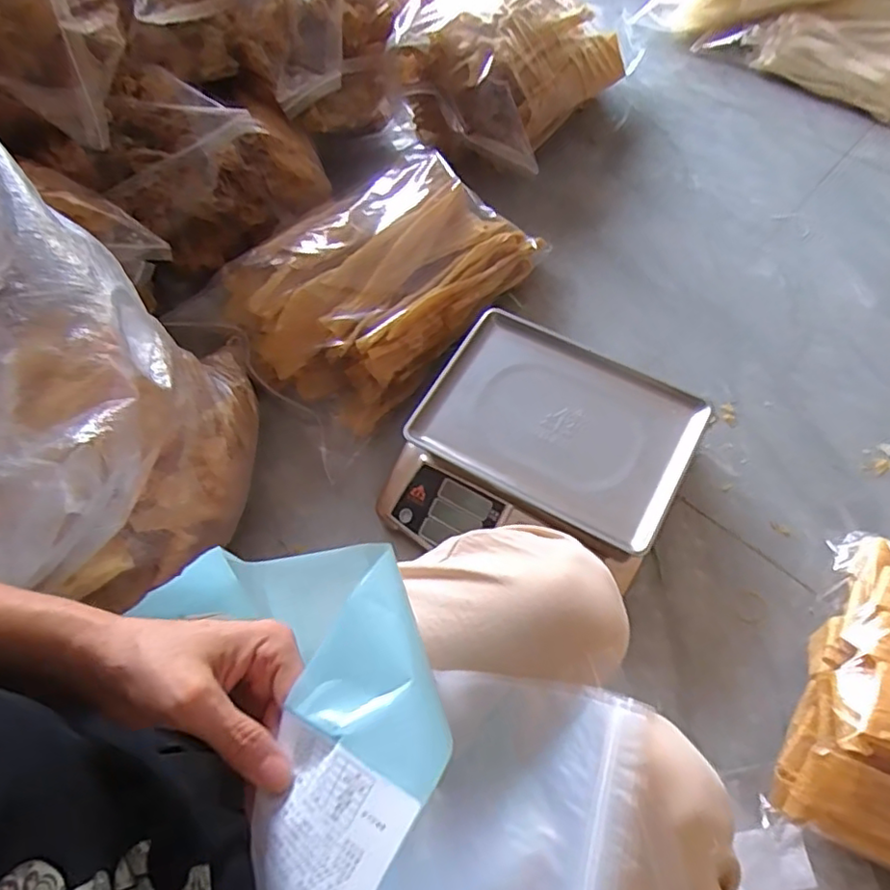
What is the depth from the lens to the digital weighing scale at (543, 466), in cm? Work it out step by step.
Edge pixels: (412, 412), (662, 525)
Real size parallel to the image plane ≈ 36.8 cm
Apparent size = √((662 - 412)² + (525 - 412)²) = 274 px
Focal length ≈ 610 px
Depth = focal length × real size / apparent size = 610 × 36.8 / 274 = 81.9 cm
